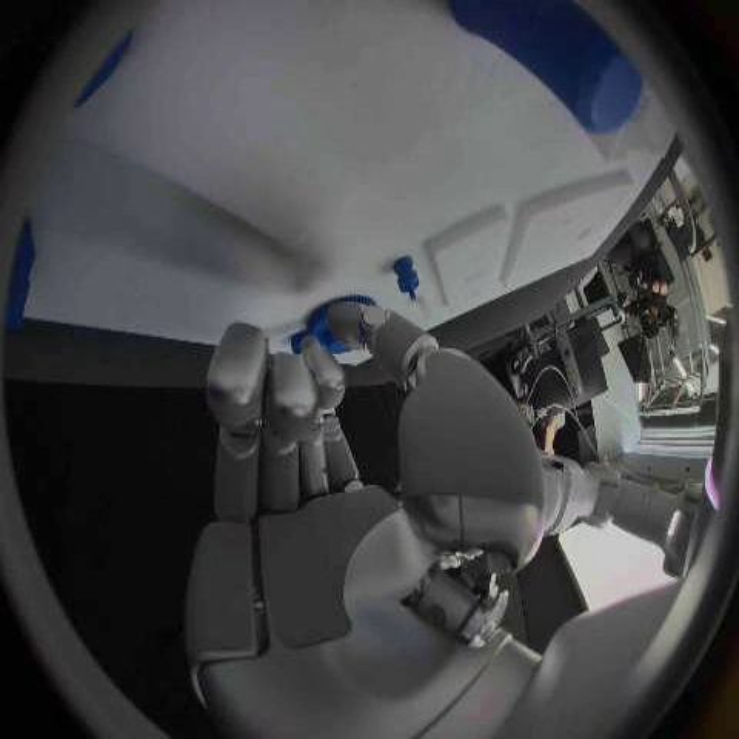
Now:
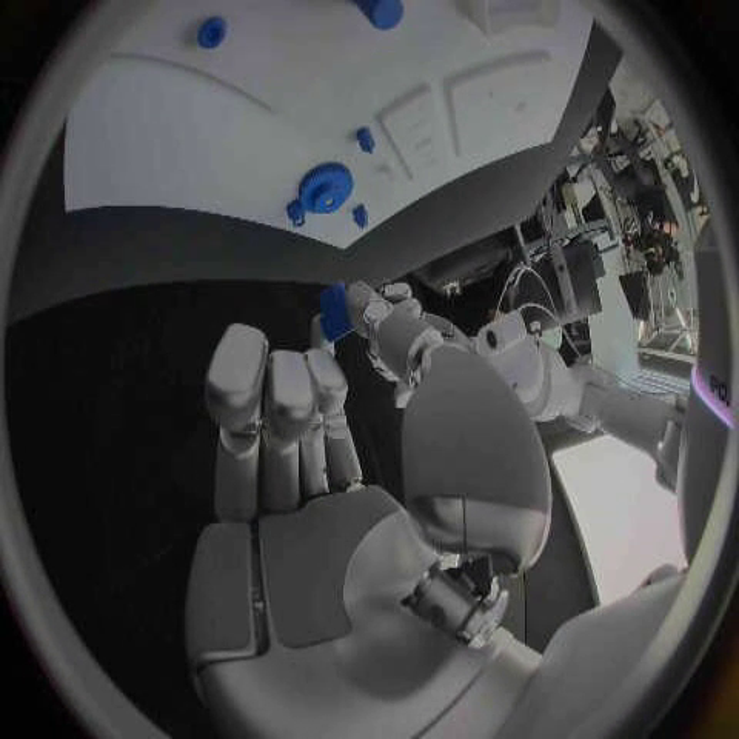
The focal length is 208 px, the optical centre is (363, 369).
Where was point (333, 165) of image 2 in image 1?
[357, 297]
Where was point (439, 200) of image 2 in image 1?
[465, 318]
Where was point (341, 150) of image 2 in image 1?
[369, 282]
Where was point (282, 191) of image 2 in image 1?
[286, 323]
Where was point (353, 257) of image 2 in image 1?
[363, 367]
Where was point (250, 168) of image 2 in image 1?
[239, 298]
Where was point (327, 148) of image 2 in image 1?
[352, 279]
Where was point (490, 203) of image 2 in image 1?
[512, 313]
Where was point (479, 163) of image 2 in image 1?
[518, 286]
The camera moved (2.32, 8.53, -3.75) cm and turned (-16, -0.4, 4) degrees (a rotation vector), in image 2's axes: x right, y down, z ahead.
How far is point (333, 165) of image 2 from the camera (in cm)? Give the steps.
In image 1: (357, 297)
Lens distortion: too large to triangulate
Estimated depth ≈ 17.2 cm
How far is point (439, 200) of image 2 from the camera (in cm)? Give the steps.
In image 1: (465, 318)
Lens distortion: too large to triangulate
Estimated depth ≈ 32.1 cm
